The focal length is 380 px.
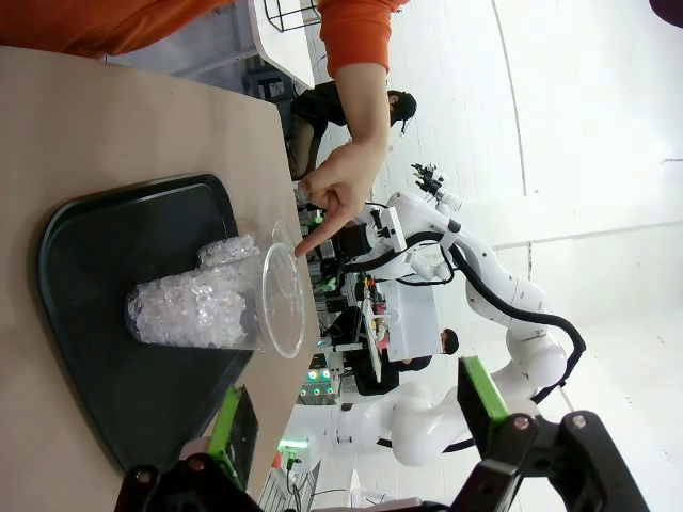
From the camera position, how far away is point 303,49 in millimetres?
1060

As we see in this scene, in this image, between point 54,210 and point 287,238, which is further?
point 287,238

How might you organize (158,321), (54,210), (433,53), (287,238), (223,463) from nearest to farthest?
1. (223,463)
2. (54,210)
3. (158,321)
4. (287,238)
5. (433,53)

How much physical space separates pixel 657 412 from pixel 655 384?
418 mm

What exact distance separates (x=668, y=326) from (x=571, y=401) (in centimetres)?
194.1

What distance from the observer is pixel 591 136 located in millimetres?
3472

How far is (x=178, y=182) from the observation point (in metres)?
0.398

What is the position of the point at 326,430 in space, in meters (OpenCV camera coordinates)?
(-0.061, 0.362, 0.859)

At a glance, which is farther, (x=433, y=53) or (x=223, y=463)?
(x=433, y=53)

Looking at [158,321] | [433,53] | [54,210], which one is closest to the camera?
[54,210]

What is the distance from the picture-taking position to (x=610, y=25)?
2969 mm

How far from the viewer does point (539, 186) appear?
3760 mm

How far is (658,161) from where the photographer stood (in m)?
3.371

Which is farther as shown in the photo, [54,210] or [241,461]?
[54,210]

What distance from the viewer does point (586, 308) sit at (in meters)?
4.090

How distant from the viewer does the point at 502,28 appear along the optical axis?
3.255 meters

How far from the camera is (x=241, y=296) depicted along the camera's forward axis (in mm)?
270

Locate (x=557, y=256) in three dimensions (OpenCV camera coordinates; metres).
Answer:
(2.349, -0.238, 3.959)

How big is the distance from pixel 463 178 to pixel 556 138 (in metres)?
1.160

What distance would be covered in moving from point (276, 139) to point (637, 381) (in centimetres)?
394.6

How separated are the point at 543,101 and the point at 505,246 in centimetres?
167.5

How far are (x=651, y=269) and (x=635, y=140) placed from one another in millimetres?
1610

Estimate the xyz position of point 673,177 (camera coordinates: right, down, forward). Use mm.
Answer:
(3918, -1214, 3379)
